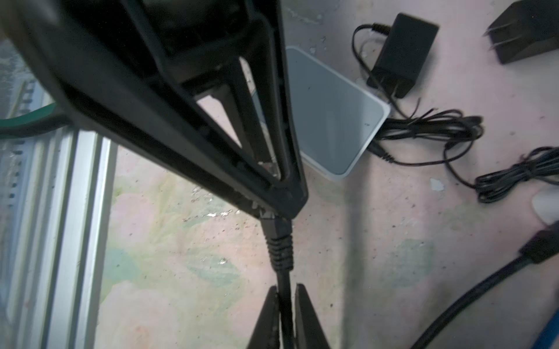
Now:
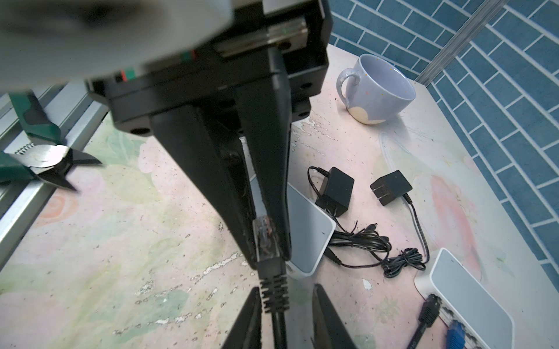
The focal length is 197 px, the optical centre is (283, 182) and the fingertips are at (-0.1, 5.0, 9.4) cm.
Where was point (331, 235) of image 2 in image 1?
[380, 126]
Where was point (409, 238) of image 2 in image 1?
[549, 113]
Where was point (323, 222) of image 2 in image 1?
[369, 109]
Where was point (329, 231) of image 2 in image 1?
[377, 121]
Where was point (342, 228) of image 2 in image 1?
[403, 113]
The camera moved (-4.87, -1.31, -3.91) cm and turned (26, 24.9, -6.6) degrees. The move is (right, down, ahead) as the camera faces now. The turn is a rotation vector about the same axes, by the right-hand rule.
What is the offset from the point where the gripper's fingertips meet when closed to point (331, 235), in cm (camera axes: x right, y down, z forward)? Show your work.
Match in image 1: (380, 126)
Lens distortion: small
Corrected for the turn = (380, 126) rotated by (-26, -24.9, 6.6) degrees = (286, 225)
Parallax in x = 286 - 331 = -45 px
Pixels from centre = 286 - 283 = 3 px
Depth = (focal length * move right - pixels from centre * move ahead) / parallax = (197 * (-4.87) - 3 * (-3.91)) / (-45) = (-959.39 - (-11.73)) / (-45) = -947.66 / (-45) = 21.1 cm
Right of the camera ~ 5.0 cm
Down from the camera ~ 5.3 cm
From the fingertips = (right, down, depth) - fingertips = (5.0, 5.3, 21.1) - (-0.1, 5.0, 9.4) = (5.1, 0.3, 11.7) cm
Would closing now pinch that exact spot? no
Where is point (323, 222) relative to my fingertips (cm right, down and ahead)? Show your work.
Match in image 1: (369, 109)
Lens distortion: small
Corrected for the turn = (369, 109) rotated by (-26, -24.9, 6.6) degrees = (277, 209)
Parallax in x = 277 - 323 = -46 px
Pixels from centre = 277 - 283 = -6 px
Depth = (focal length * move right - pixels from centre * move ahead) / parallax = (197 * (-4.87) - (-6) * (-3.91)) / (-46) = (-959.39 - 23.46) / (-46) = -982.85 / (-46) = 21.4 cm
Right of the camera ~ 4.2 cm
Down from the camera ~ 4.0 cm
From the fingertips = (right, down, depth) - fingertips = (4.2, 4.0, 21.4) - (-0.1, 5.0, 9.4) = (4.3, -1.0, 12.0) cm
Would closing now pinch that exact spot? no
